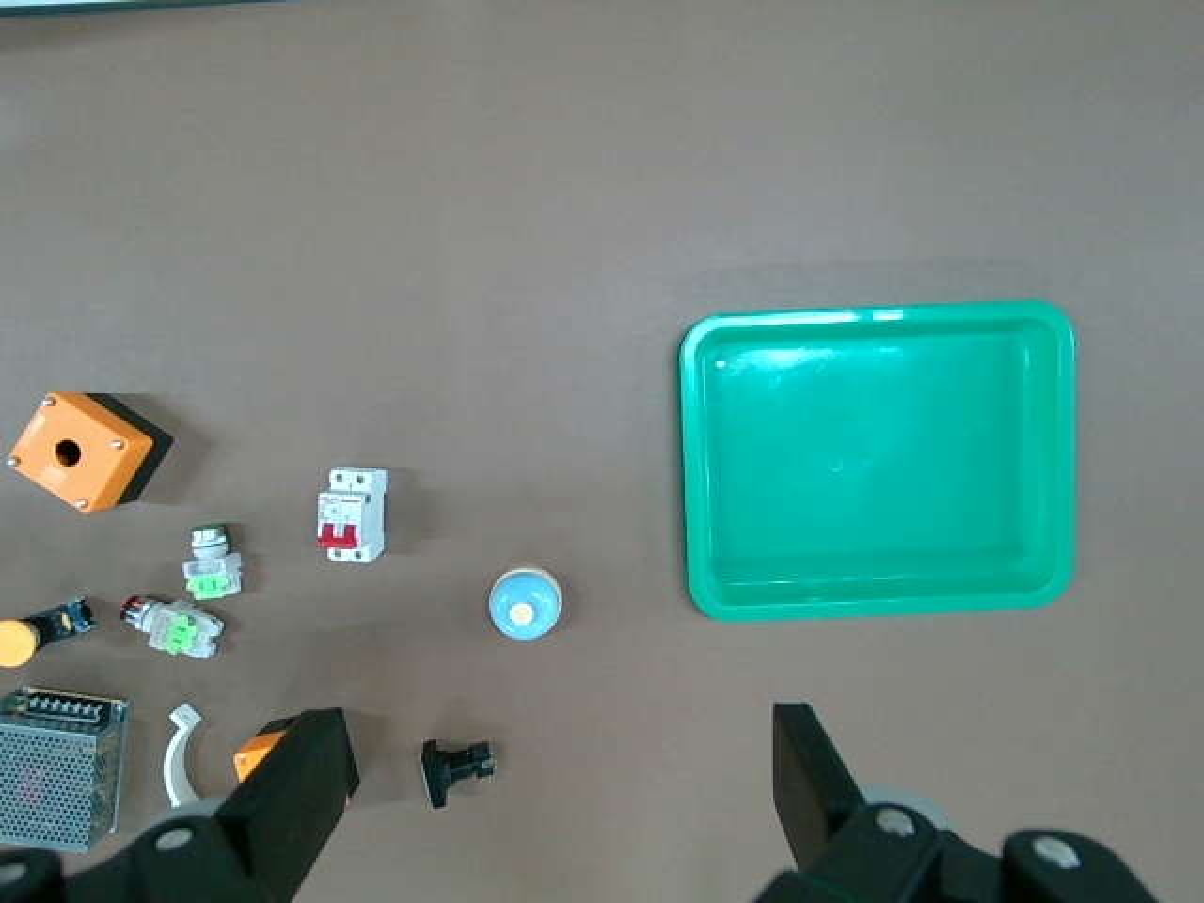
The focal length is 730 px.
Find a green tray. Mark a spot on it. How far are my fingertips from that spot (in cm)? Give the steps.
Where the fingertips would meet: pixel (558, 719), depth ≈ 16.4 cm
Green tray: pixel (879, 452), depth ≈ 64.4 cm
Forward = object depth - fingertip depth = 64.4 - 16.4 = 48.0 cm
Right of the fingertips ≈ 25.3 cm
Down from the fingertips ≈ -6.2 cm
Total distance = √(forward² + right² + down²) = √(48.0² + 25.3² + (-6.2)²) = 54.6 cm
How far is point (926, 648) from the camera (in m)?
0.66
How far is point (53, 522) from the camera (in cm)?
65.8
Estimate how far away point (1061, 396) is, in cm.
61.9
